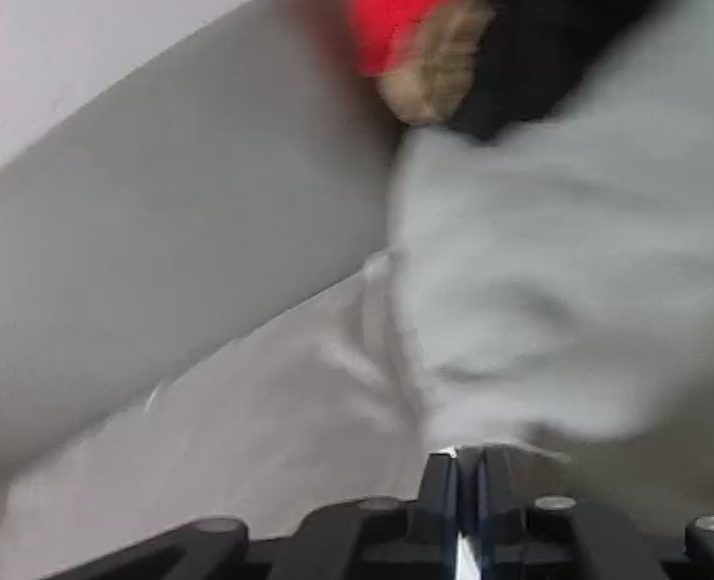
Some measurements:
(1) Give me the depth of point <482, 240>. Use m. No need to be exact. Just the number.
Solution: 0.42
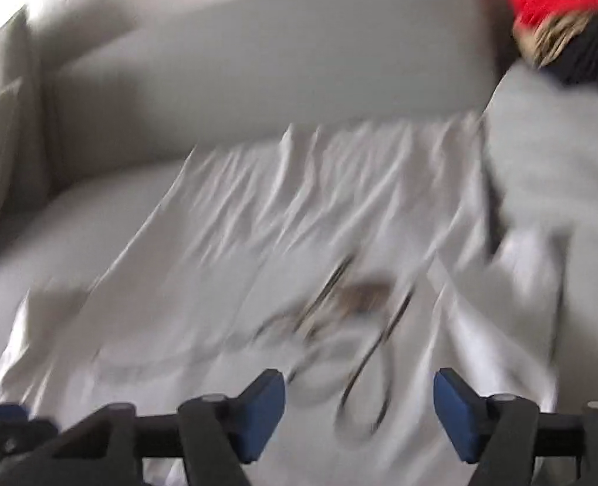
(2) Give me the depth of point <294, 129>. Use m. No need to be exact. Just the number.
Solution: 0.65
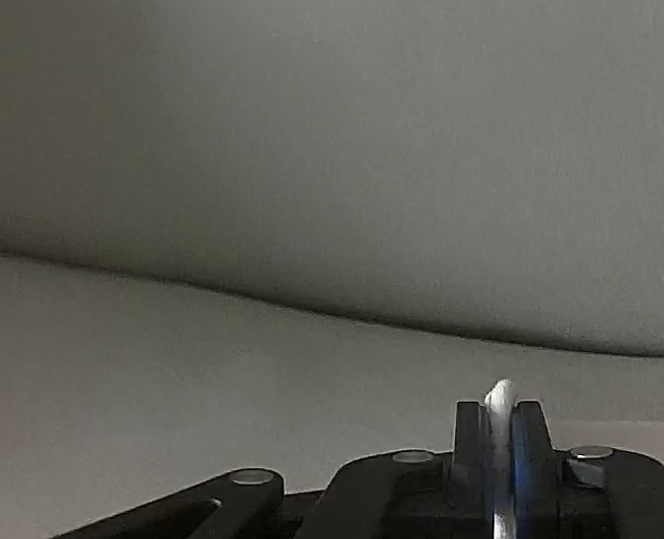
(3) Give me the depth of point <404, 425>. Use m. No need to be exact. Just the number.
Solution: 0.22
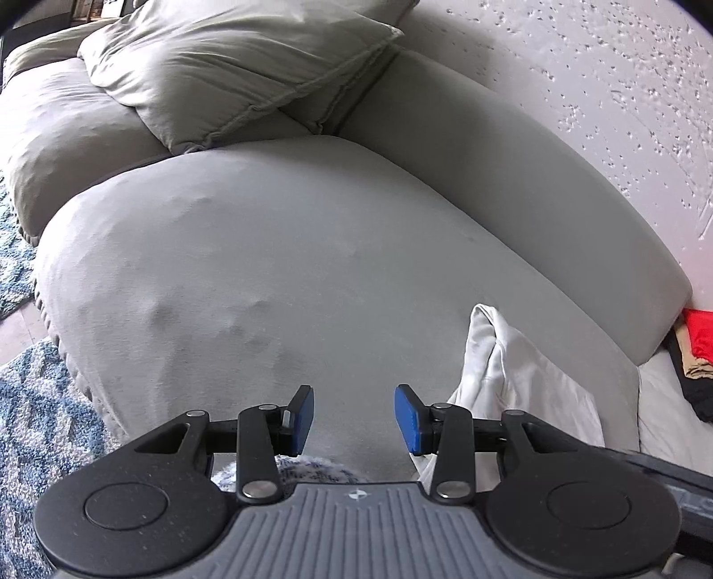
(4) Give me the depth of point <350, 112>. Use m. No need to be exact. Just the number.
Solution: 0.63
